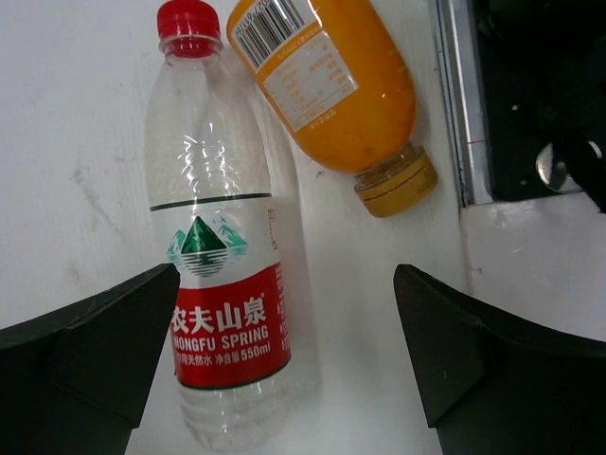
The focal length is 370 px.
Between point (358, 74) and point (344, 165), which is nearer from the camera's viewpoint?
point (358, 74)

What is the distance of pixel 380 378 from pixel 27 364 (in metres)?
0.193

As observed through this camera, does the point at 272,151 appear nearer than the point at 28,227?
Yes

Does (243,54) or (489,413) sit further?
(243,54)

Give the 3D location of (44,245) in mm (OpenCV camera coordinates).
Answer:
(-179, 8, 251)

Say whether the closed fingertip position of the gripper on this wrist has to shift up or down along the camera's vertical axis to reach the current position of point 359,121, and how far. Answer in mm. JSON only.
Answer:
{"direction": "up", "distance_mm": 62}

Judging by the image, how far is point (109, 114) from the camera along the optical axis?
0.234m

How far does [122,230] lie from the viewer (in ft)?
0.787

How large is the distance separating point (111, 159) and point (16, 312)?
13.3 centimetres

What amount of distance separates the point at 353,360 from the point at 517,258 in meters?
0.109

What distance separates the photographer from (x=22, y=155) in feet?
0.811

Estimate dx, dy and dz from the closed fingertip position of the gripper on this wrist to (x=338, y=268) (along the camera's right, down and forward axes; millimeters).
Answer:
(25, 5, 69)

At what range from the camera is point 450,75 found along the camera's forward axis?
0.197m

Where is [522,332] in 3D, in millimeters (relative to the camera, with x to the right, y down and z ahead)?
(48, 22, 81)

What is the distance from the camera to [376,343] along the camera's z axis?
219mm

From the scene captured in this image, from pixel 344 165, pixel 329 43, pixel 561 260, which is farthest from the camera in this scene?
pixel 561 260

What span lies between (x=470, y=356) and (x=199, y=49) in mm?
180

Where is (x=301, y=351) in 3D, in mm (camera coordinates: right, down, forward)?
(-2, 73, 227)

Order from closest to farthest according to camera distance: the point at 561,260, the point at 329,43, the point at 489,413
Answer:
the point at 489,413 → the point at 329,43 → the point at 561,260

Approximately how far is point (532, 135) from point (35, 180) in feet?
1.000

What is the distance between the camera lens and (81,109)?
9.31 inches

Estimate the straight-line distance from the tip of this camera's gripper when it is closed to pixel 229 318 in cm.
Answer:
4.2

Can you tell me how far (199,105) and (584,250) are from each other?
0.703 feet

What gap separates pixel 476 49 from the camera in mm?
189

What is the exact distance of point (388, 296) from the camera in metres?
0.215

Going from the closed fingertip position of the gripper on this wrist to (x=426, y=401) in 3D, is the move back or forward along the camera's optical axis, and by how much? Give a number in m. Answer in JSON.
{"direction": "back", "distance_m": 0.033}

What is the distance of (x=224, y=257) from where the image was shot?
0.554 feet
